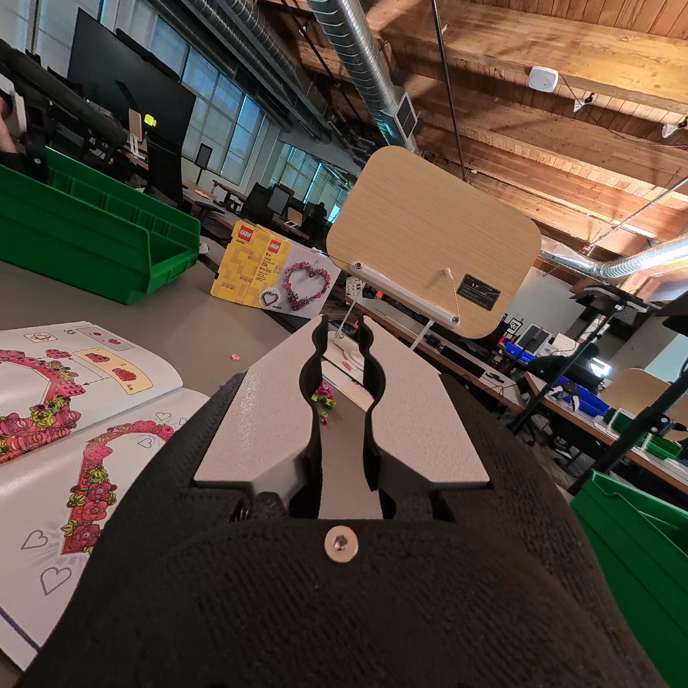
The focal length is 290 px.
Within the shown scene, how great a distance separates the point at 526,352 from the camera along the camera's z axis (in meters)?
3.410

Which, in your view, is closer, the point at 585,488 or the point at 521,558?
the point at 521,558

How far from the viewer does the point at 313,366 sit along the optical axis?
0.336 feet

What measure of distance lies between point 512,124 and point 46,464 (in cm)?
522.4

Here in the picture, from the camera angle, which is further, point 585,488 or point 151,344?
point 585,488

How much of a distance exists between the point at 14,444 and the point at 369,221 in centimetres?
49.7

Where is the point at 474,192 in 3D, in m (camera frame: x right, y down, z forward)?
(0.230, -0.266, 0.506)

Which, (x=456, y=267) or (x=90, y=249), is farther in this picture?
(x=456, y=267)

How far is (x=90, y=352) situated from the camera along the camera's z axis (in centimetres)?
25.2

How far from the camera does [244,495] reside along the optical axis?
62 millimetres

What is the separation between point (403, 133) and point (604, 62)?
7.478 feet

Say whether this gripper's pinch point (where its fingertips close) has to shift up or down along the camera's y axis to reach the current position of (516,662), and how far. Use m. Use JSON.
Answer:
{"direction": "down", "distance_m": 0.056}

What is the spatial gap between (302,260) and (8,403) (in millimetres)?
454

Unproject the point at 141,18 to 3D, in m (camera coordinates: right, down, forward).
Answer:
(-3.450, -5.548, 4.914)

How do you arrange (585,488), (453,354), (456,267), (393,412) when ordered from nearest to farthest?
(393,412), (585,488), (456,267), (453,354)

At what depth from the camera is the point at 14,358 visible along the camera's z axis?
21.5 cm

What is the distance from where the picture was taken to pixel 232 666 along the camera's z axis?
3.8 cm

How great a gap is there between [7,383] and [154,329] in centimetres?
15.8

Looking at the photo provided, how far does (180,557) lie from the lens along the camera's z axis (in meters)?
0.049

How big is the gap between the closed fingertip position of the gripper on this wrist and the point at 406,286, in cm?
38.4

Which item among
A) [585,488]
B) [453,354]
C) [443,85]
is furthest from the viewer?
[443,85]

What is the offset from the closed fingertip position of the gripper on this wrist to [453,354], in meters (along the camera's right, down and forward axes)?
(0.628, 0.074, 1.507)

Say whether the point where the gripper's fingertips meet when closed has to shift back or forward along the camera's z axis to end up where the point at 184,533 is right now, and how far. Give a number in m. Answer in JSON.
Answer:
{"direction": "back", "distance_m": 0.098}

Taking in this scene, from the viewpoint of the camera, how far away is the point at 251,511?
63 mm

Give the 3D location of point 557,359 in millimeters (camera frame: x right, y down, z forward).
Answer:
(2144, 153, 2905)

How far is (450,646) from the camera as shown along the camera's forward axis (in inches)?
1.56

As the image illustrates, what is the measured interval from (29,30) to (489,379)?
783.2 cm
